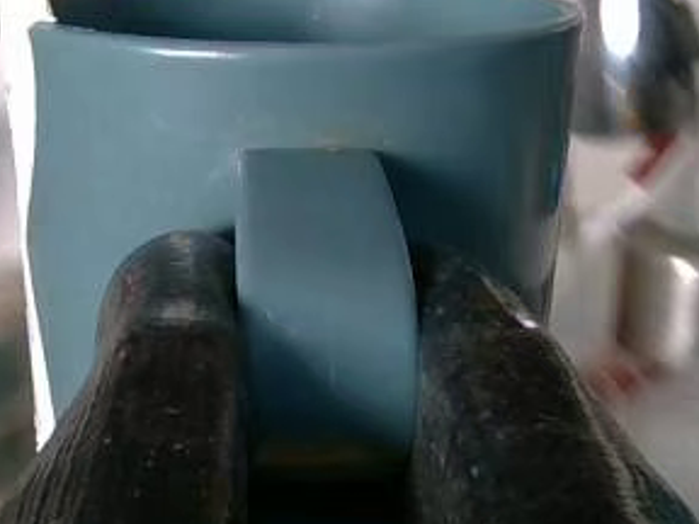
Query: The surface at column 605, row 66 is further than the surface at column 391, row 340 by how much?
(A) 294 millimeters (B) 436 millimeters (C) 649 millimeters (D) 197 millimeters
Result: A
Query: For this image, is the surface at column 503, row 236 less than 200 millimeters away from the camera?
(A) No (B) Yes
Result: B
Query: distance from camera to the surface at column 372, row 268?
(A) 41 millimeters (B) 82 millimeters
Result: B
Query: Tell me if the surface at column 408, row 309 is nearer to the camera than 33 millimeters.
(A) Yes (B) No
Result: B
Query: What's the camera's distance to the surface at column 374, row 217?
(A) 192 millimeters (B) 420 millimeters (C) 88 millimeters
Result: C
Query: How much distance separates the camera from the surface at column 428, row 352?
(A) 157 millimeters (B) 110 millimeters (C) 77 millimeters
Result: C
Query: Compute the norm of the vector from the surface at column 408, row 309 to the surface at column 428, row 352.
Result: 4 millimeters
